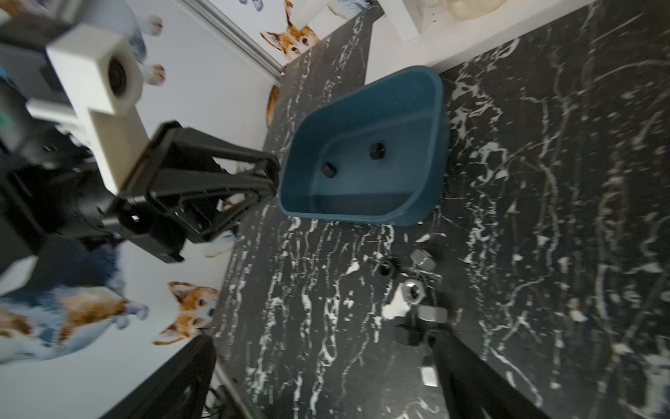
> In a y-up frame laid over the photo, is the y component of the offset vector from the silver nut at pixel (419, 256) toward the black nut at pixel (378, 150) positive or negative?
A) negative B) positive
B
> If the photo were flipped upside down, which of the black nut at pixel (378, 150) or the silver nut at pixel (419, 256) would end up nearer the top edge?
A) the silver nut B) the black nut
A
